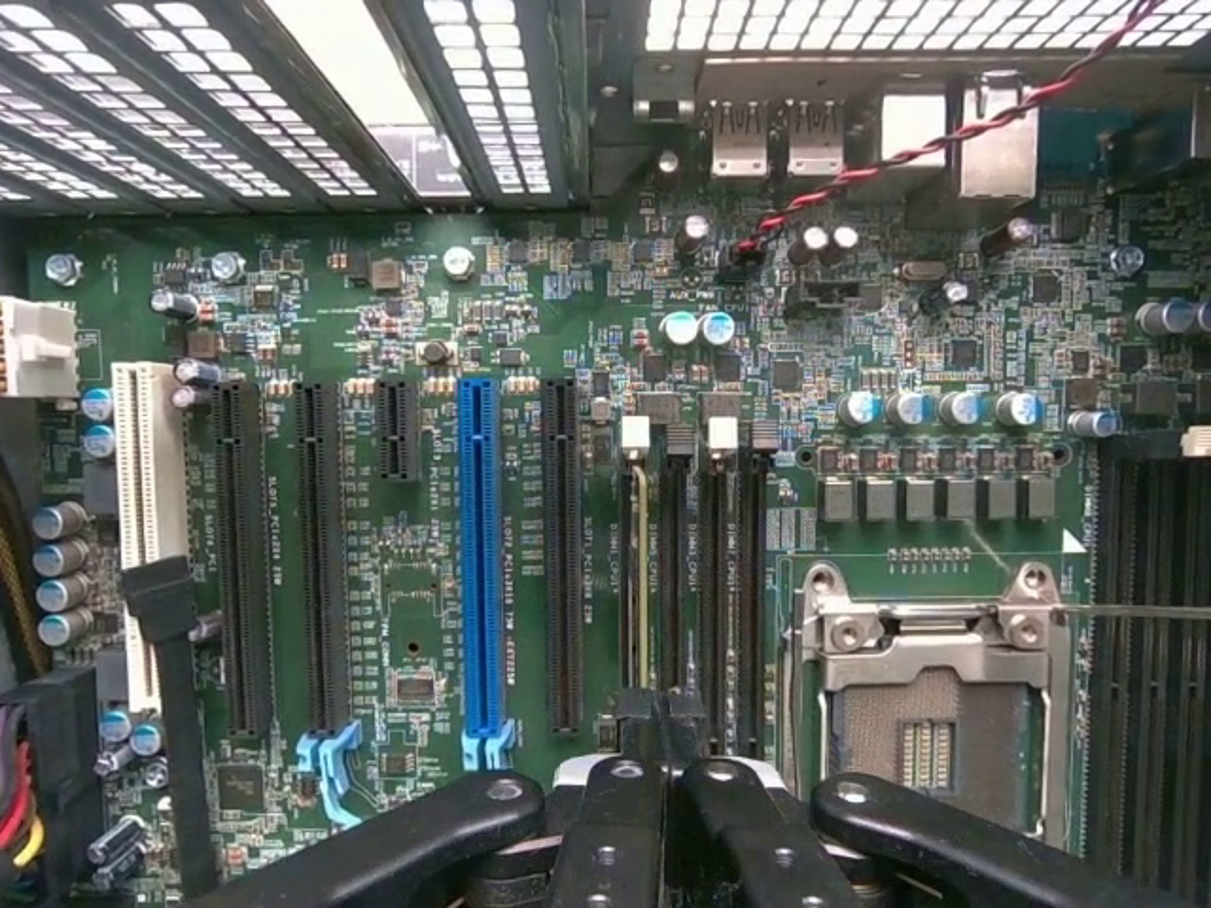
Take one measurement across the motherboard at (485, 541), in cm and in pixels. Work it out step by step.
Real span: about 27.2 cm
Edge pixels: (48, 566), (1096, 508)
Apparent span = sqrt((1096 - 48)^2 + (566 - 508)^2) = 1050 px
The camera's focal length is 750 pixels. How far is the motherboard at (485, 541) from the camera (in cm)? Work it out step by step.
Depth = focal length * real span / apparent span = 750 * 27.2 / 1050 = 19.4 cm
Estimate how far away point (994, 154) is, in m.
0.161
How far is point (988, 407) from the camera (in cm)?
19.3
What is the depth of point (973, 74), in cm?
15.8
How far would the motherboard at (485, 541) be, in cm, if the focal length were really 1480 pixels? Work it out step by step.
Depth = focal length * real span / apparent span = 1480 * 27.2 / 1050 = 38.3 cm
